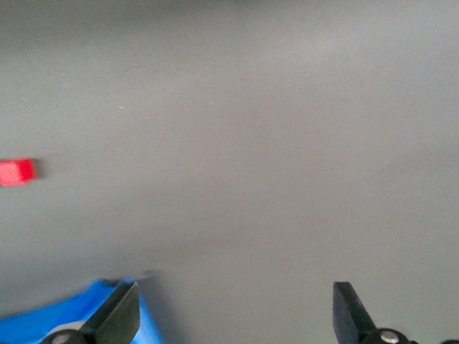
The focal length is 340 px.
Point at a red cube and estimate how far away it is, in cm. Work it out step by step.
Pixel: (10, 172)
Opposite edges: (13, 160), (15, 185)
Apparent span = sqrt((15 - 13)^2 + (185 - 160)^2) = 25 px
True span: about 4.0 cm
Depth = focal length * true span / apparent span = 340 * 4.0 / 25 = 54.4 cm
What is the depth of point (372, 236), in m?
0.630
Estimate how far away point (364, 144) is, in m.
0.580
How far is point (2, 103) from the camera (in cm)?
52.9
